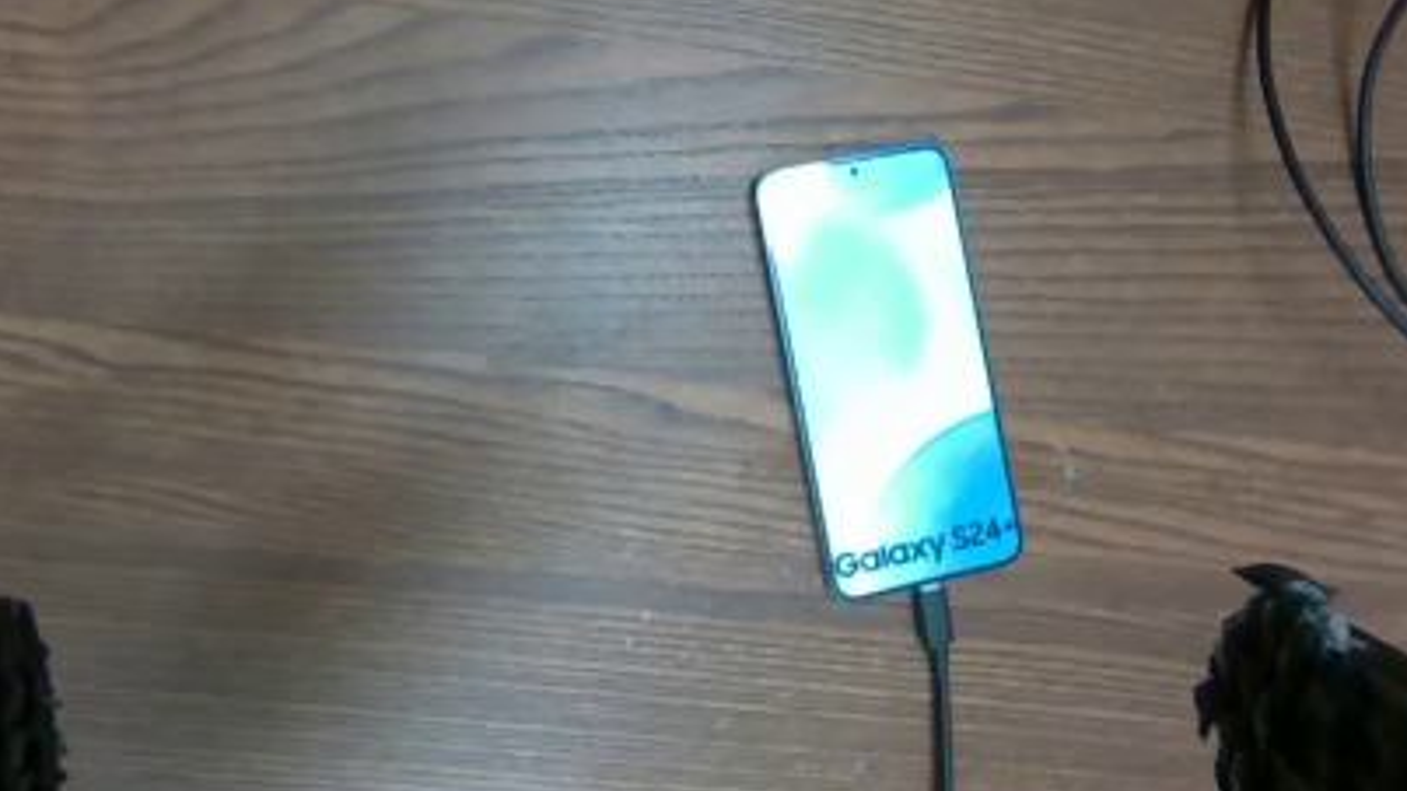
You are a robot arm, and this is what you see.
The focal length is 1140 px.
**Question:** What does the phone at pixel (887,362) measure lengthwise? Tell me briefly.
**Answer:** Somewhere around 15.5 centimetres.

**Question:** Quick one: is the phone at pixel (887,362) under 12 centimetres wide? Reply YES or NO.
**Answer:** YES

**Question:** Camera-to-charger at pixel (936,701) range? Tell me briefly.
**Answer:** Its depth is about 41.9 centimetres.

